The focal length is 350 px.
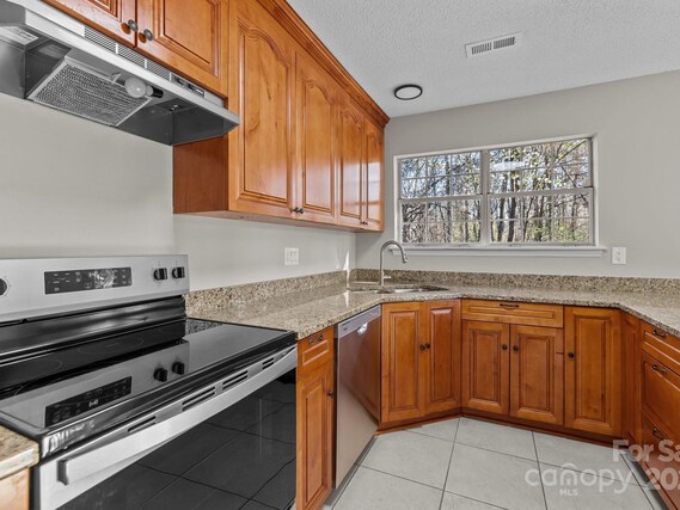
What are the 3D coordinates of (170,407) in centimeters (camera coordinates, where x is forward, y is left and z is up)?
(80, 38, -34)

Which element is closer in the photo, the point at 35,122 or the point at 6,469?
the point at 6,469

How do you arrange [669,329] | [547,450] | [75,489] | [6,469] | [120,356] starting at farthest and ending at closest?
[547,450] > [669,329] > [120,356] > [75,489] > [6,469]

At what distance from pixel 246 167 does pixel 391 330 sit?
1271mm

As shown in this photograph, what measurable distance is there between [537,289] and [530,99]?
57.8 inches

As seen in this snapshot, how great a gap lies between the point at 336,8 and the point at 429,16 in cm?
47

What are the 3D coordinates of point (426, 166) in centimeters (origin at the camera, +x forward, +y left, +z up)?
(313, -78, 80)

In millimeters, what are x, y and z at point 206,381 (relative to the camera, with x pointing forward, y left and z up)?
(901, 337, -320)

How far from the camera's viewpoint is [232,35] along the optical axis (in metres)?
1.42

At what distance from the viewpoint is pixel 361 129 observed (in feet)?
8.80

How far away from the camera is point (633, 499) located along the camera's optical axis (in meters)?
1.56

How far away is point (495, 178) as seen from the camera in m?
2.87

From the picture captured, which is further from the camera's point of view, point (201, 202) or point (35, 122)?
point (201, 202)

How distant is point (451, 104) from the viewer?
2836mm

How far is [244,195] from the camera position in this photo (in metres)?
1.48

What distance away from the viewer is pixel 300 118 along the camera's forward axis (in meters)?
1.88

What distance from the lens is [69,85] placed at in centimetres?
105

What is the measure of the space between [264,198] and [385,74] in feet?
4.51

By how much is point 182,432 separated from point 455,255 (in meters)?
2.49

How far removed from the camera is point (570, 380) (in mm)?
2051

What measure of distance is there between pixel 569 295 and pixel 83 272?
2501 mm

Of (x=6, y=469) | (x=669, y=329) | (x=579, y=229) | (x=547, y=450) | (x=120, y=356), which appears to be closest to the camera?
(x=6, y=469)

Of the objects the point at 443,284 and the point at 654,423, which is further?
the point at 443,284
